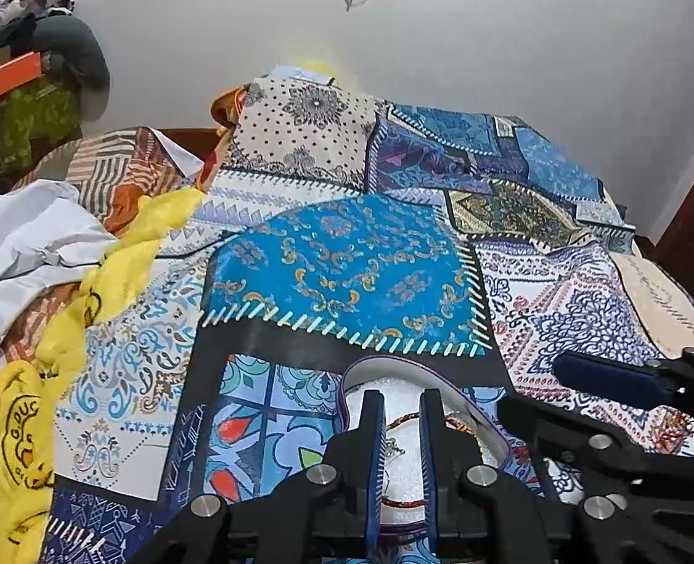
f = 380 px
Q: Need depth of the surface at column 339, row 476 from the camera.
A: 7.7 centimeters
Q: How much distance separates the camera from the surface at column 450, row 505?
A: 6.8 centimeters
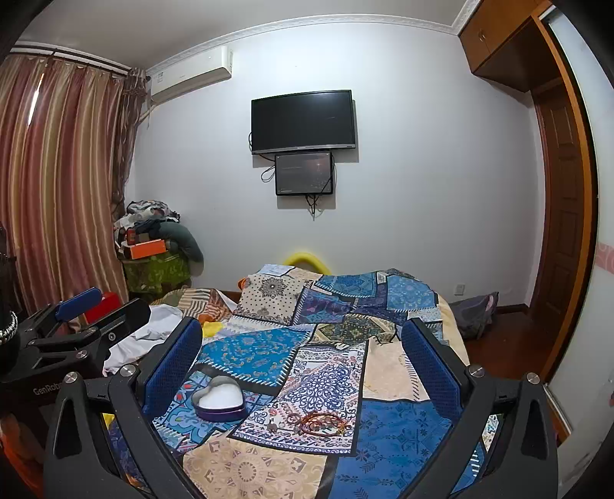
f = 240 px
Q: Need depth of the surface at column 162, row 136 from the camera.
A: 176.1 centimeters
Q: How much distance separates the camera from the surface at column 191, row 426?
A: 29.4 centimeters
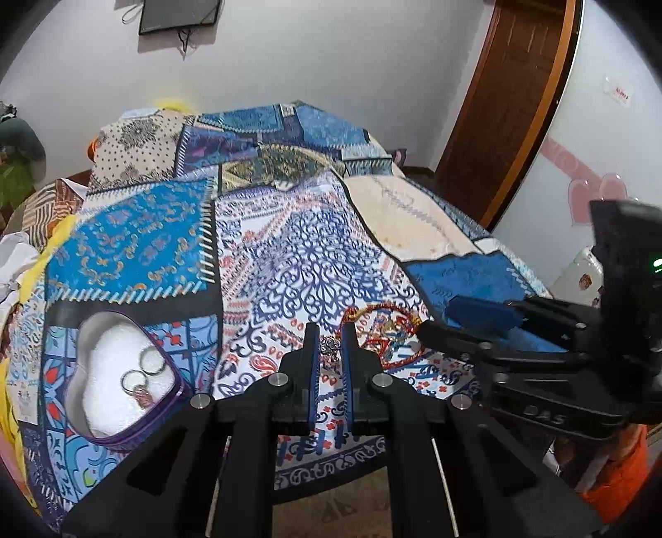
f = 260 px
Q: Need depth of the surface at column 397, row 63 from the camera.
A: 125.1 centimeters
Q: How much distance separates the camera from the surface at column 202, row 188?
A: 35.2 centimeters
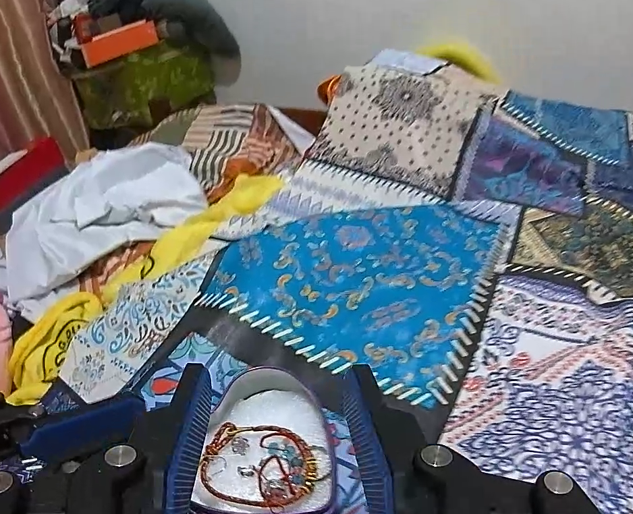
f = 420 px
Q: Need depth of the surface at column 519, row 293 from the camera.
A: 30.9 centimeters
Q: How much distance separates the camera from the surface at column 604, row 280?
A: 33.3 centimeters
